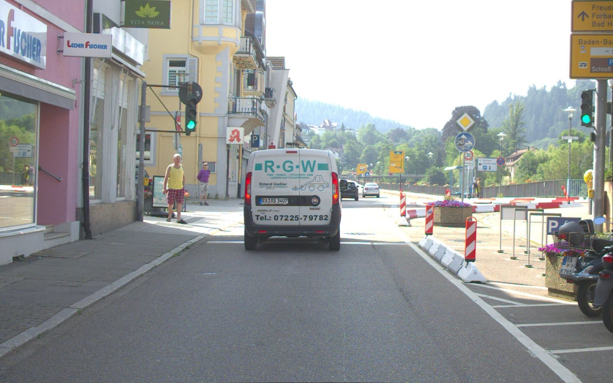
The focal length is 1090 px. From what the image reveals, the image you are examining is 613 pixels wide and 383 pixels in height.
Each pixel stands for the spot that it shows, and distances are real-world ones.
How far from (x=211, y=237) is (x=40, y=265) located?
25.7 feet

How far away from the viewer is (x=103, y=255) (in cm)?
1732

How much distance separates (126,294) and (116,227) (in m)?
10.1

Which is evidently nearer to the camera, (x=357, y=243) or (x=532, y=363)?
(x=532, y=363)

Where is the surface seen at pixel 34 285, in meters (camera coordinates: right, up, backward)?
(-3.21, -1.16, -13.00)

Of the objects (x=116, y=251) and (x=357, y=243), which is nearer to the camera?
(x=116, y=251)

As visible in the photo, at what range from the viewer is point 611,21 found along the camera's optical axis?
26252 millimetres

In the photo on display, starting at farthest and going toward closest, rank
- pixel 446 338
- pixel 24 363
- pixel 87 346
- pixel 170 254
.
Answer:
1. pixel 170 254
2. pixel 446 338
3. pixel 87 346
4. pixel 24 363

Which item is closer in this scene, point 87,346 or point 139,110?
point 87,346

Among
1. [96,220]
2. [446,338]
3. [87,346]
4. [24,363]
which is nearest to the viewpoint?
[24,363]

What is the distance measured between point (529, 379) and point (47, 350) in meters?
3.93

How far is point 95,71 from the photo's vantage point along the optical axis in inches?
813

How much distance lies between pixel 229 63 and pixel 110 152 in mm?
29493

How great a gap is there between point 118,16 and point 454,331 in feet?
47.5

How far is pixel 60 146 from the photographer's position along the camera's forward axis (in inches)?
770

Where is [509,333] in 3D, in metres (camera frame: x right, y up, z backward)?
(1.94, -1.36, -10.34)

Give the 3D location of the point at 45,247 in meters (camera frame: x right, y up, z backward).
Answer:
(-4.06, -0.94, -17.19)

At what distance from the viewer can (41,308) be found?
1127 centimetres

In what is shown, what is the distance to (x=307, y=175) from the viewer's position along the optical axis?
62.8 feet

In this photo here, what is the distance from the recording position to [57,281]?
44.9 ft

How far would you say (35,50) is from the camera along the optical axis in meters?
16.0

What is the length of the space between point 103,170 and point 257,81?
140 feet

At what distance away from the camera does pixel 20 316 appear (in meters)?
10.6
